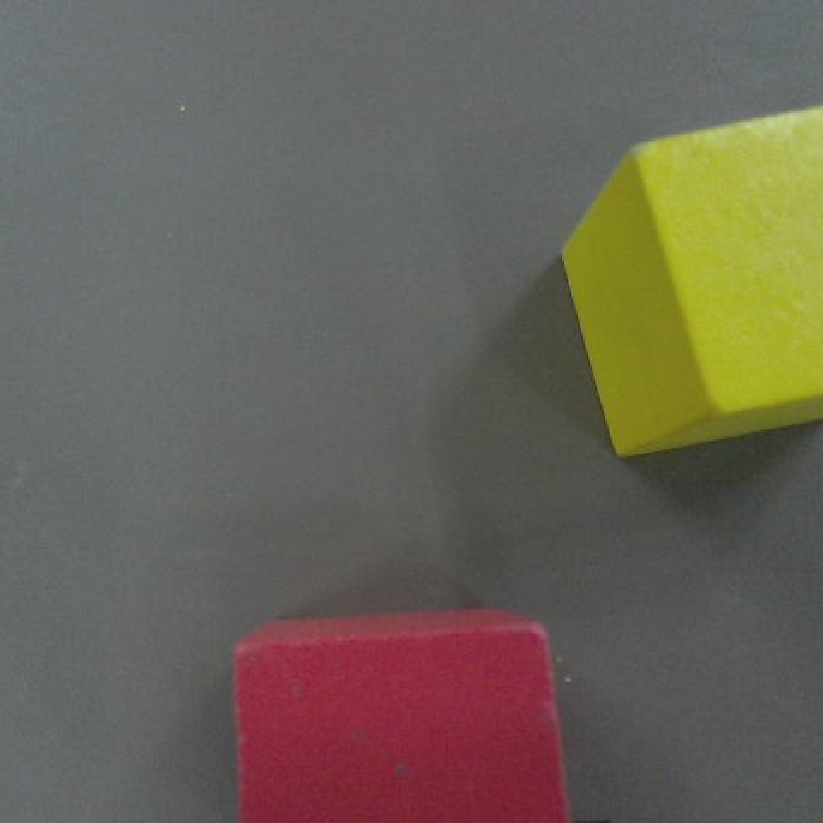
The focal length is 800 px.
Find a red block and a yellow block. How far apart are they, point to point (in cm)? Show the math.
Red block: at (391, 719), depth ≈ 12.4 cm
Yellow block: at (707, 252), depth ≈ 13.4 cm
Offset across the image ≈ 9.3 cm
Depth offset = 13.4 - 12.4 = 1.0 cm
Straight-line distance = √(offset across the image² + depth offset²) = √(9.3² + 1.0²) = 9.4 cm
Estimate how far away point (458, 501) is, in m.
0.182
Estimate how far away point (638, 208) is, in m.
0.142
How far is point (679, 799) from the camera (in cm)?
16.8
